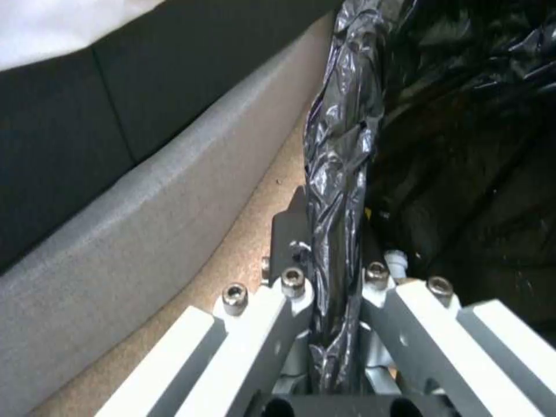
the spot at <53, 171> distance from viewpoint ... 27 centimeters
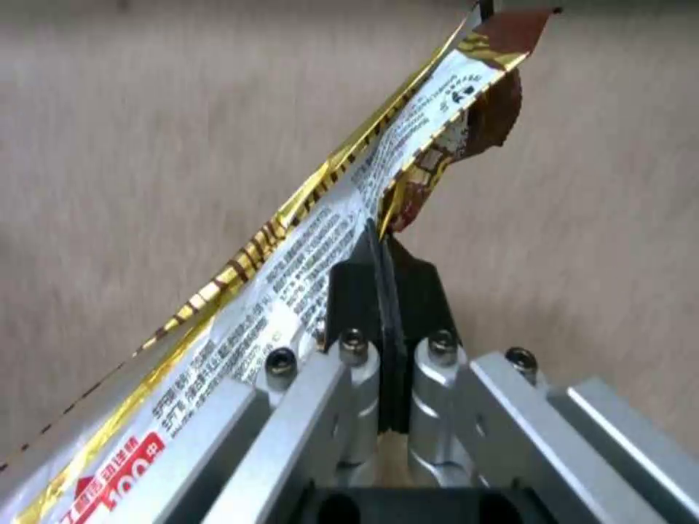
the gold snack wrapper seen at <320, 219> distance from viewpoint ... 15 centimeters
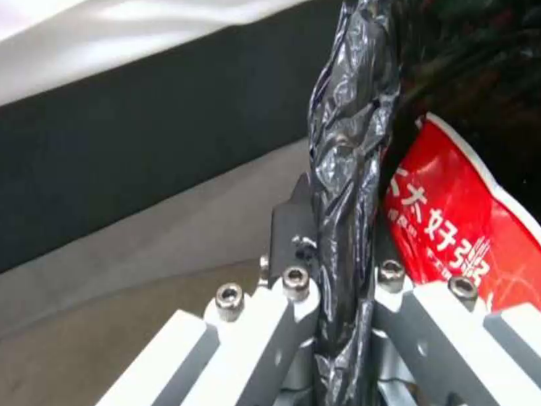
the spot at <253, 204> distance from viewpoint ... 41 centimeters
